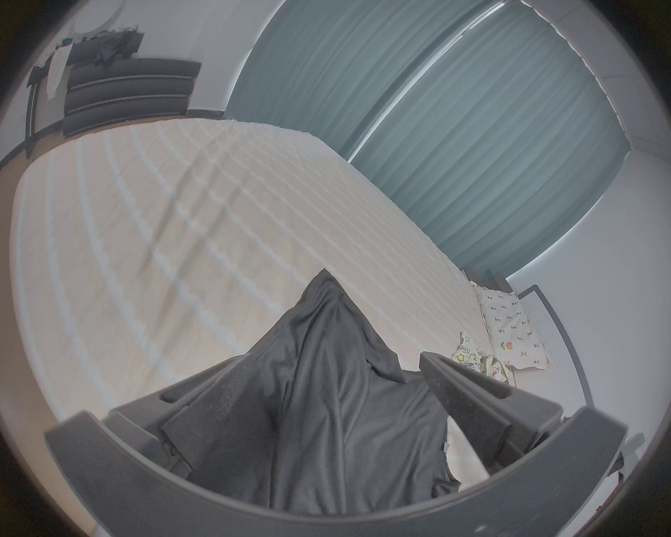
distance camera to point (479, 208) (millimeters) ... 1181
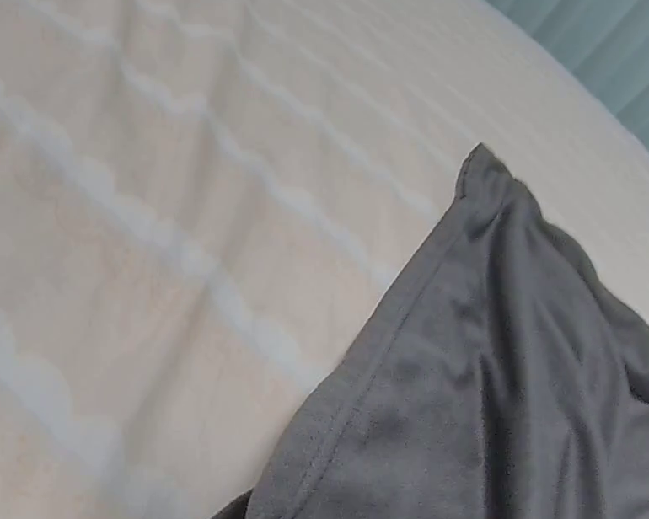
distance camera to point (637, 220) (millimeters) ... 588
